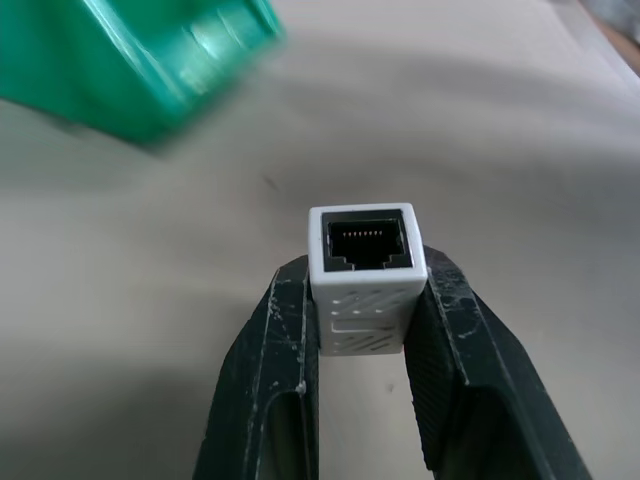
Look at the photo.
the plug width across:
2.1 cm
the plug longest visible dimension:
3.3 cm
